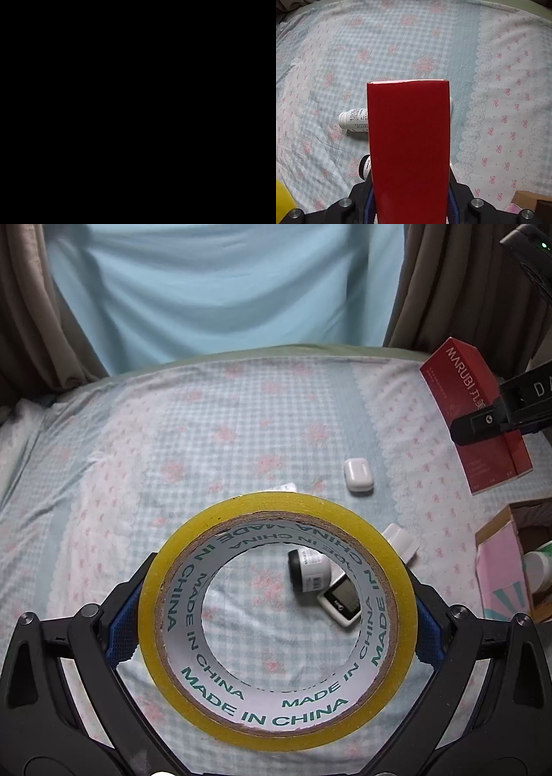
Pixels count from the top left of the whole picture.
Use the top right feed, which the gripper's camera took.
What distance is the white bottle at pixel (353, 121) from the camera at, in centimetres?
33.6 cm

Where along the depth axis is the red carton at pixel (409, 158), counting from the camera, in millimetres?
83 mm

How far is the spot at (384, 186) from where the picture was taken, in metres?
0.084 m

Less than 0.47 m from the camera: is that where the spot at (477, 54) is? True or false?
True

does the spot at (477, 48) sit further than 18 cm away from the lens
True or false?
True

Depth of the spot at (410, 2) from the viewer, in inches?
18.0 in

